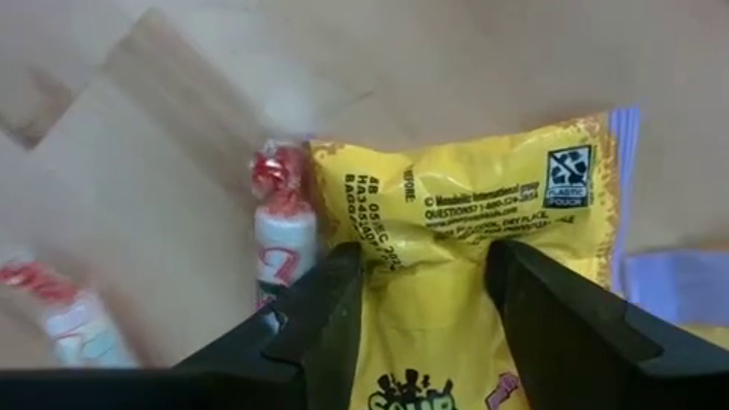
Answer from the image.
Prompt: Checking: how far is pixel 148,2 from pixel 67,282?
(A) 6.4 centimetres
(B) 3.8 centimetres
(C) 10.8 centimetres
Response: (A)

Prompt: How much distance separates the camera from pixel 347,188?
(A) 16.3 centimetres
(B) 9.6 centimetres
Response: (B)

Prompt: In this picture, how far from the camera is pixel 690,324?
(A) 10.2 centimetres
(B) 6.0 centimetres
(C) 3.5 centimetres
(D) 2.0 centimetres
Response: (A)

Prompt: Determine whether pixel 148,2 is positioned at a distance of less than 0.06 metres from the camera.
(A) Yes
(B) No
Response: (B)

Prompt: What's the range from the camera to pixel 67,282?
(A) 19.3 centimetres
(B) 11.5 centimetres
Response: (B)

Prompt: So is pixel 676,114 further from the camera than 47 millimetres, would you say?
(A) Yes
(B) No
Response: (A)

